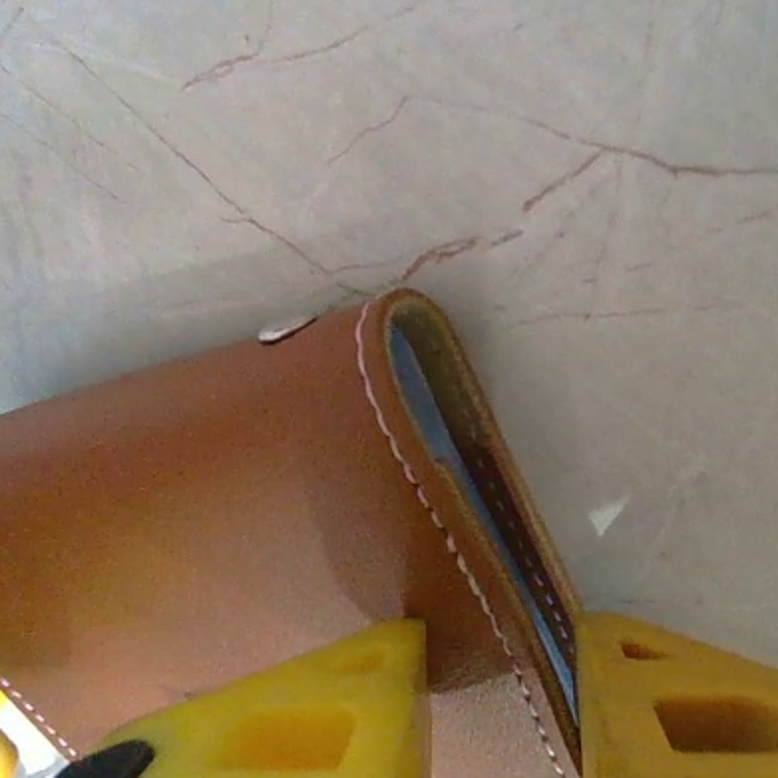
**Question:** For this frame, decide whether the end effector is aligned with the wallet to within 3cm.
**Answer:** no

